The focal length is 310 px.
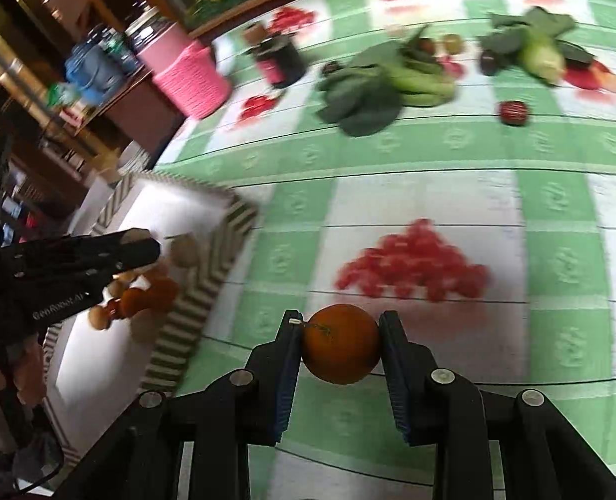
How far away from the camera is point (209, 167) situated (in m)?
0.333

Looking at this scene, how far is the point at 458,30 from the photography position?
27.0cm

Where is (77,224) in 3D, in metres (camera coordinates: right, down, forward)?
(-2.558, -0.253, 2.680)

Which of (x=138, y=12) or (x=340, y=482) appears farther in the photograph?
(x=138, y=12)

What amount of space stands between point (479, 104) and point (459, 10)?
8.15 inches

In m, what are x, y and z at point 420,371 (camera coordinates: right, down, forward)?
(0.032, 0.036, 0.081)

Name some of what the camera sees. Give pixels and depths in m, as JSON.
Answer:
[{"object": "green-and-white checked tabletop", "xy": [481, 206], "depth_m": 0.174}]

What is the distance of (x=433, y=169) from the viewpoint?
203 mm

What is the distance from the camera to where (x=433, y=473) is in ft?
0.398

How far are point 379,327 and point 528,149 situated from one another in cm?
17.7

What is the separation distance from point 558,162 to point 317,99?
24.6 centimetres

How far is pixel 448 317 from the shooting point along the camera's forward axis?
157mm

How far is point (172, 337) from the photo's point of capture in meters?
0.206

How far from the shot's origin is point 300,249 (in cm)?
22.3

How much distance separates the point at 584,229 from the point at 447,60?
224 mm

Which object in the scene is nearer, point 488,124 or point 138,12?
point 488,124

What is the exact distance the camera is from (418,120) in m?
0.230

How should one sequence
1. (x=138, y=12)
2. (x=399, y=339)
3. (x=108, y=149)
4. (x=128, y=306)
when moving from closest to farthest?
(x=399, y=339)
(x=128, y=306)
(x=138, y=12)
(x=108, y=149)
